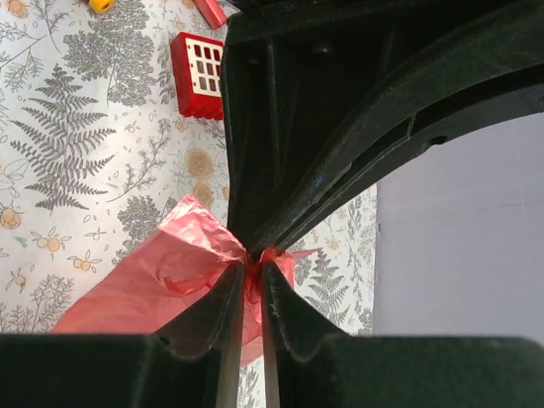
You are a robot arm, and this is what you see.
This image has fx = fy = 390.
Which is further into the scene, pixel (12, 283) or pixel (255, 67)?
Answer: Pixel (12, 283)
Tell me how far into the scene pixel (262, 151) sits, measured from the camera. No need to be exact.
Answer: About 141 mm
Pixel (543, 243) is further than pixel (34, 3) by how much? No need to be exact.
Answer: About 120 mm
